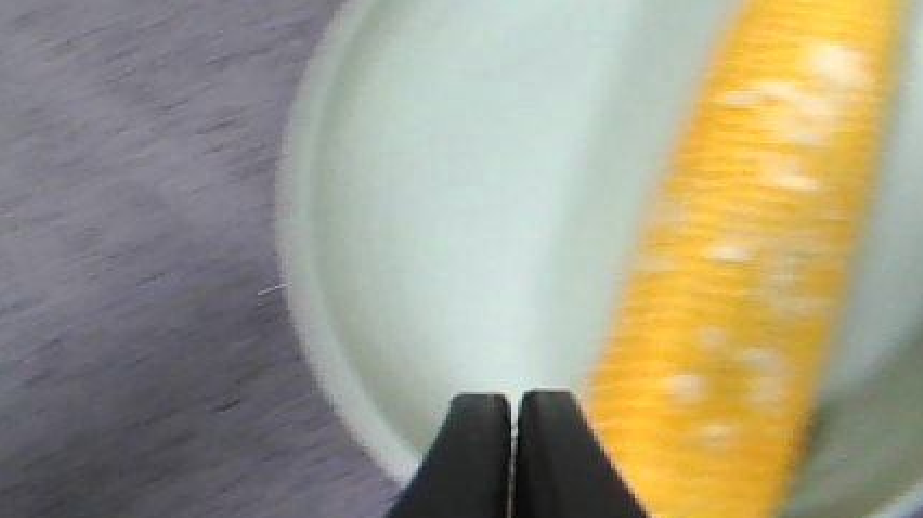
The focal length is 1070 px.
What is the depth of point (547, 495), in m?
0.093
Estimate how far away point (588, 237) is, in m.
0.285
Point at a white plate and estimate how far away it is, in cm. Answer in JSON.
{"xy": [501, 85], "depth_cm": 29.8}
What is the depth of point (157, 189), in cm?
29.4
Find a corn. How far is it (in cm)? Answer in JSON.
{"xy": [703, 384], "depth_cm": 22.2}
